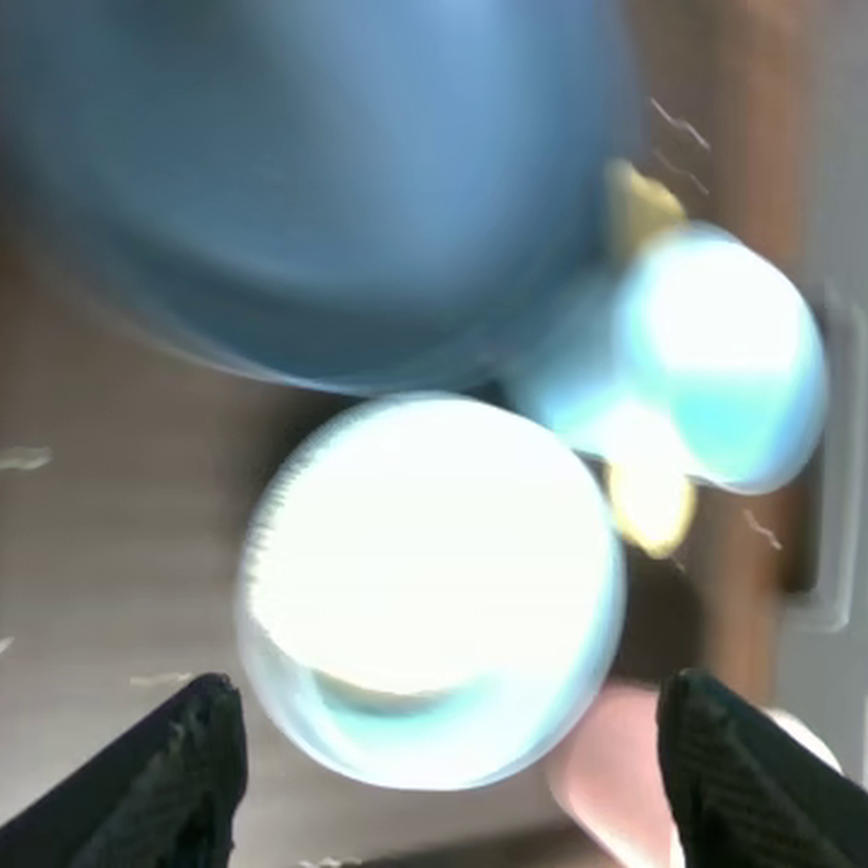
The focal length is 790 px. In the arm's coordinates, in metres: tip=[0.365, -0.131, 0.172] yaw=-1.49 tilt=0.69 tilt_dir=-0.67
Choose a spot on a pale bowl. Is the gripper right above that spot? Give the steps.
Pale bowl: at (427, 591)
Where the gripper would land: (165, 550)
Gap right in the picture ≈ 0.089 m
Gap up in the picture ≈ -0.017 m
Picture right, in the arm's axes = (cos(yaw), sin(yaw)) = (cos(-1.49), sin(-1.49)) = (0.081, -0.997)
Picture up, in the arm's axes = (-sin(yaw), cos(yaw)) = (0.997, 0.081)
Move = gap right * picture right + gap up * picture up = 0.089 * (0.081, -0.997) + (-0.017) * (0.997, 0.081) = (-0.010, -0.090) m
Goal = tip + move = (0.365, -0.131) + (-0.010, -0.090) = (0.355, -0.221) m
Length of the move = sqrt((-0.010)^2 + (-0.090)^2) = 0.091 m
Lined up (within 0.02 m)? 0.091 >= 0.02, so no
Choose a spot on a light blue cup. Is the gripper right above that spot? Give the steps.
Light blue cup: at (714, 362)
Where the gripper would land: (165, 550)
Gap right in the picture ≈ 0.168 m
Gap up in the picture ≈ 0.065 m
Picture right, in the arm's axes = (cos(yaw), sin(yaw)) = (cos(-1.49), sin(-1.49)) = (0.081, -0.997)
Picture up, in the arm's axes = (-sin(yaw), cos(yaw)) = (0.997, 0.081)
Move = gap right * picture right + gap up * picture up = 0.168 * (0.081, -0.997) + 0.065 * (0.997, 0.081) = (0.078, -0.162) m
Goal = tip + move = (0.365, -0.131) + (0.078, -0.162) = (0.443, -0.293) m
Length of the move = sqrt(0.078^2 + (-0.162)^2) = 0.180 m
Lined up (within 0.02 m)? 0.180 >= 0.02, so no
